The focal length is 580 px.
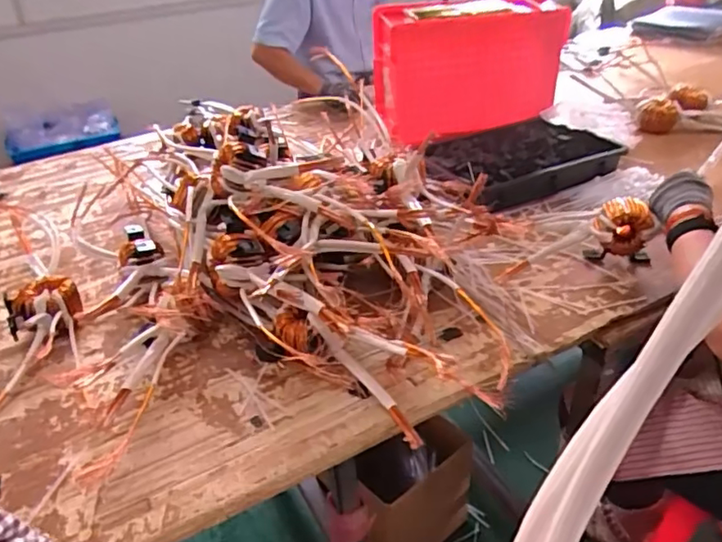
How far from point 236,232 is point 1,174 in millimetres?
934

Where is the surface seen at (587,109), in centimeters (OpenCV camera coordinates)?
(51.8, -37.0, 131.8)

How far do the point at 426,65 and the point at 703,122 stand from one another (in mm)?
657

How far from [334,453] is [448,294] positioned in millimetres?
330

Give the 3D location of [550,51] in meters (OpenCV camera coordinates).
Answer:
(0.415, -0.479, 1.261)

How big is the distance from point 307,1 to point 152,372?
1.469 m

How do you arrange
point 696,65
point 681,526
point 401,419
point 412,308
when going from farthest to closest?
point 696,65 > point 681,526 > point 412,308 > point 401,419

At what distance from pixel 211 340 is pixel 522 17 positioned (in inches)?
36.55

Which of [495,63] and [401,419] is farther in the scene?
[495,63]

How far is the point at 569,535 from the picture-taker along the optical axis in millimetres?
152

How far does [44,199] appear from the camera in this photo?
4.251 feet

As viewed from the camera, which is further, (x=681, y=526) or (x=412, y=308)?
(x=681, y=526)

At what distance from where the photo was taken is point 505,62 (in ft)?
4.179

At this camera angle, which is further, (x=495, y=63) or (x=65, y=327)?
(x=495, y=63)

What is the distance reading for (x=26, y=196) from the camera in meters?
1.300

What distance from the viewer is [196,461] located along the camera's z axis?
64.9 centimetres

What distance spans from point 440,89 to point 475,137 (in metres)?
0.157

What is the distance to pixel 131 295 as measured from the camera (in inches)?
35.30

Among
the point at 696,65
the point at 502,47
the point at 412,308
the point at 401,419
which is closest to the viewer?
the point at 401,419

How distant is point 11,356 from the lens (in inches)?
32.51

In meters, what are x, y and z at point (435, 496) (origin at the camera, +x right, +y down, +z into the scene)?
(0.169, 0.508, 1.297)

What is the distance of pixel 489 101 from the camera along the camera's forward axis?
1.342 metres

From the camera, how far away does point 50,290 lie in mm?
851
